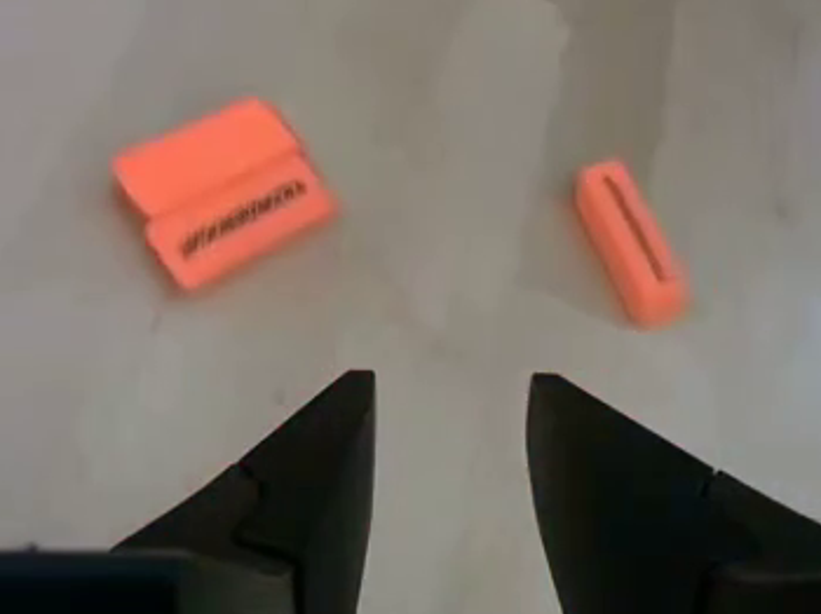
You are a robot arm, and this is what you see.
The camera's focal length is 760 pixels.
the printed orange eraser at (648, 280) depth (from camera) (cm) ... 25.8
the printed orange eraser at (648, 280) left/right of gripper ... right
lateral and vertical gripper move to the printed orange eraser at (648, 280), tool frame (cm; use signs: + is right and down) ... [8.2, 3.5]
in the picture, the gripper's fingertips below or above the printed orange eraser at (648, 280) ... below
